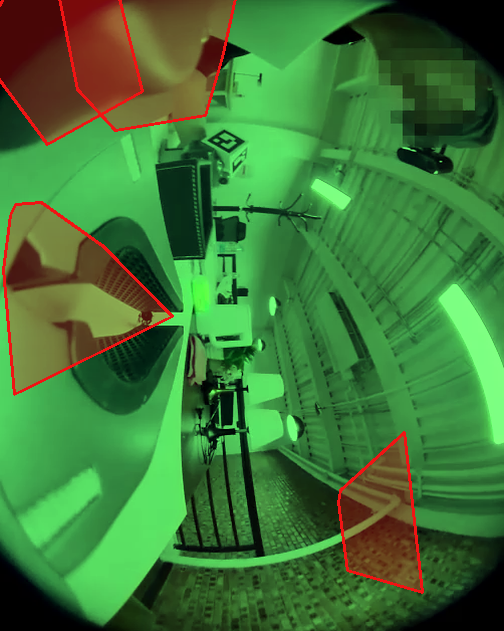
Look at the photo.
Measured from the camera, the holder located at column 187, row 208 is 0.1 m away.
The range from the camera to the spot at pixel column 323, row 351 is 3.4 m.
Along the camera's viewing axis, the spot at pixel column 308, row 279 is 3.9 m out.
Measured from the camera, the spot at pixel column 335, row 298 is 2.7 m away.
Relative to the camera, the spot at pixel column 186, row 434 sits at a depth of 0.3 m.
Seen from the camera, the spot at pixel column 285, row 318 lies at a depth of 5.3 m.
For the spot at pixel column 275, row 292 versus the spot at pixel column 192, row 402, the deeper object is the spot at pixel column 275, row 292.
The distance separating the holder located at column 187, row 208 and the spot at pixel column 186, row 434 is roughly 0.5 m.
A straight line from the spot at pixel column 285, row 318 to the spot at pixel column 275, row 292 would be 1.0 m long.
